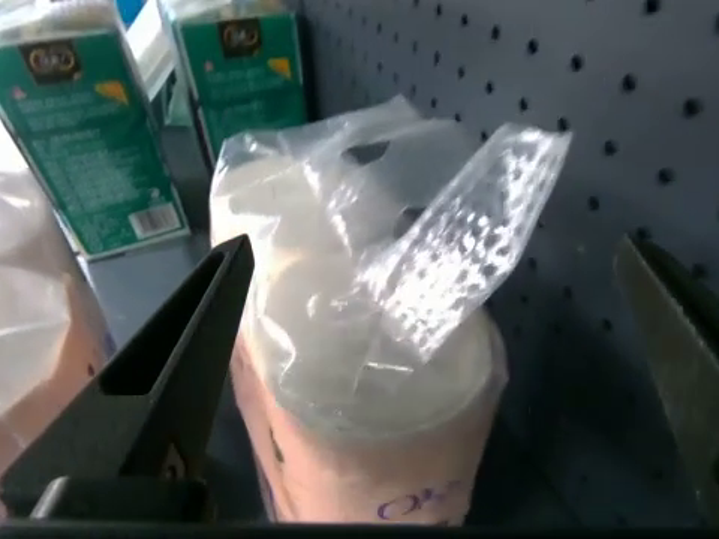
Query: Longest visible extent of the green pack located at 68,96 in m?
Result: 0.205
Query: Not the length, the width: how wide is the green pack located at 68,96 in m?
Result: 0.104
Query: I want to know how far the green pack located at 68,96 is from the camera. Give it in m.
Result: 0.384
